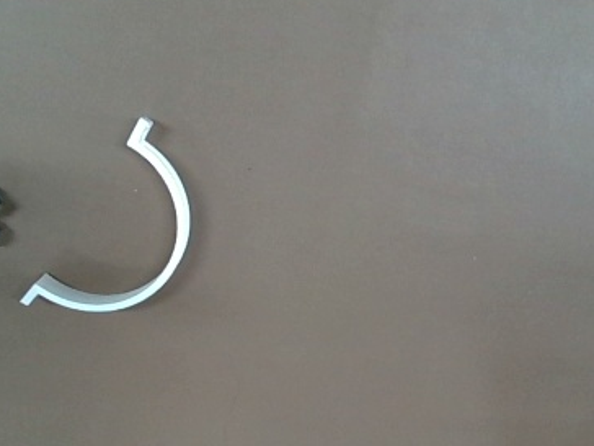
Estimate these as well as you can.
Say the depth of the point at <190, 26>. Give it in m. Around 0.533m.
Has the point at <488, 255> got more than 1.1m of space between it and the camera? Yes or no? No
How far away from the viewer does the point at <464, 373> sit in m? 0.597m, roughly.
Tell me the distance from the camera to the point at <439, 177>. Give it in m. Looks like 0.562m.
